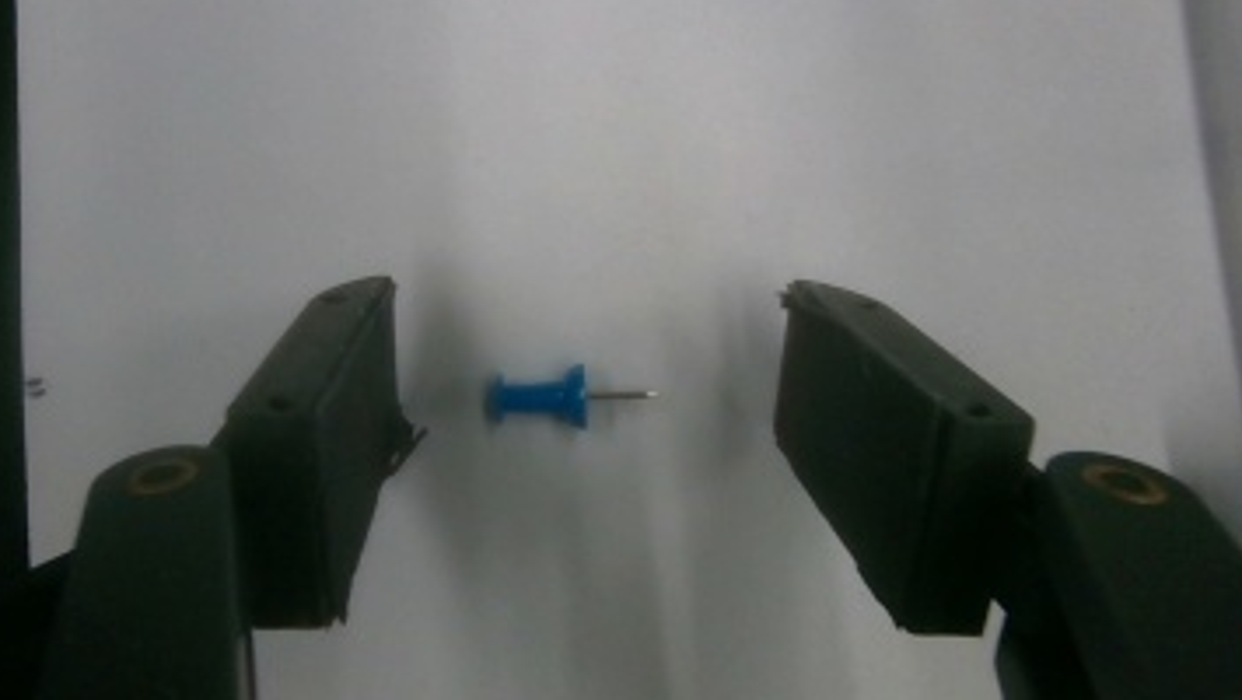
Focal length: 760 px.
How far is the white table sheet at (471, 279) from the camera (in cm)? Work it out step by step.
Real size ≈ 17.9 cm
Endpoints: (26, 279), (1219, 279)
Size in the image = 1219 - 26 = 1193 px
Distance = focal length × real size / size in the image = 760 × 17.9 / 1193 = 11.4 cm
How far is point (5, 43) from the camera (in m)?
0.117
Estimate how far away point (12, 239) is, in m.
0.116
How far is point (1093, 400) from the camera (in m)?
0.111
